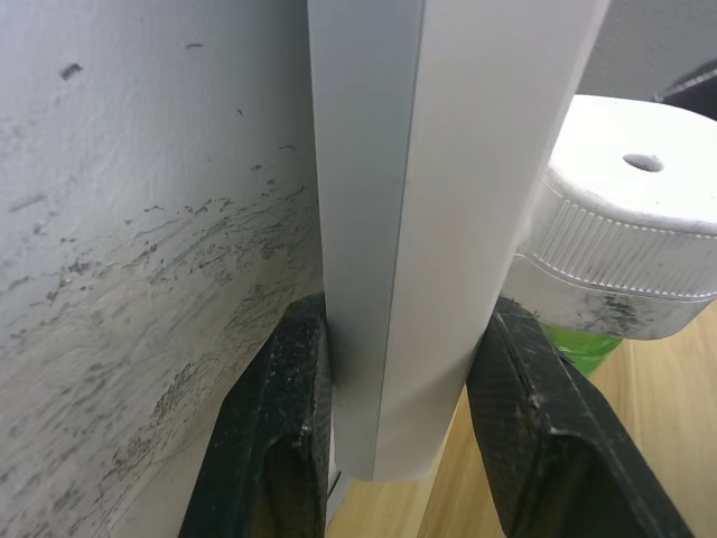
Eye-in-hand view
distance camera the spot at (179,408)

98 mm from the camera.

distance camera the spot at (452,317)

72 mm from the camera.

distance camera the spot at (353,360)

82 mm from the camera.

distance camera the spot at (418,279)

68 mm from the camera.

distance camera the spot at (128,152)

62 mm from the camera.

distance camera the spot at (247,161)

82 mm from the camera.

